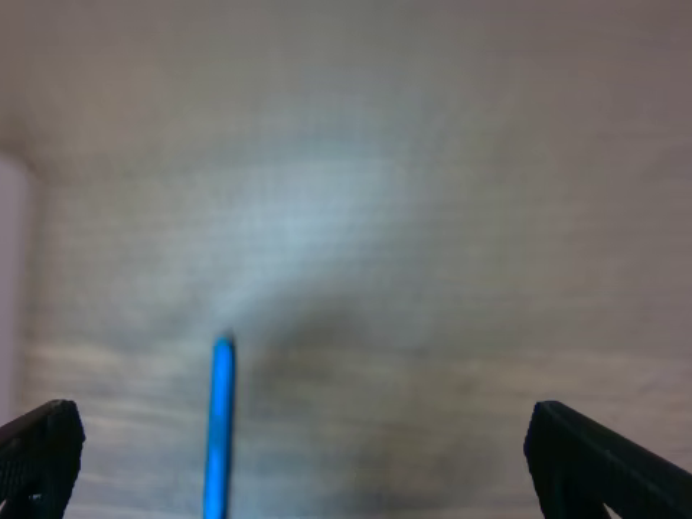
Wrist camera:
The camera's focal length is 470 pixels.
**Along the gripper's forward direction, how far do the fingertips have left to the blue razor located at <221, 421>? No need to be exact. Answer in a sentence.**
The forward offset of the blue razor located at <221, 421> from the gripper's fingertips along the gripper's axis is 4 inches.

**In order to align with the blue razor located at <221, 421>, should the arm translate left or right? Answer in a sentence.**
The lateral correction needed for the blue razor located at <221, 421> is to the left.

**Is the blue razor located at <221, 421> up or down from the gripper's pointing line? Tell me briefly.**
It's down.

